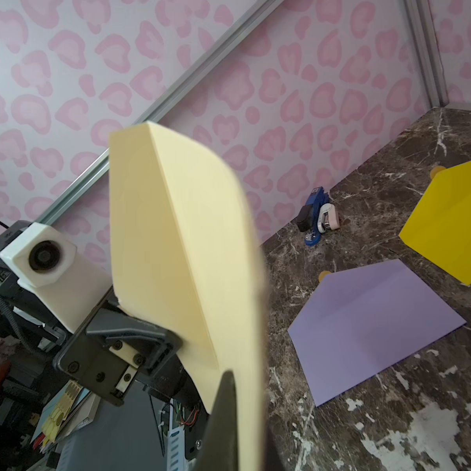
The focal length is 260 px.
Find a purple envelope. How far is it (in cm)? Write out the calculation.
Pixel: (372, 314)
Edge pixels: (297, 355), (425, 283)
Span in the image = sqrt((425 - 297)^2 + (355 - 283)^2) = 147 px
True span: about 22.0 cm
Depth = focal length * true span / span in the image = 260 * 22.0 / 147 = 38.9 cm
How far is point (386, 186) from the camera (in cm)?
55.8
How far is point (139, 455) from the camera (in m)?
0.512
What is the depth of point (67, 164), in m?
0.590
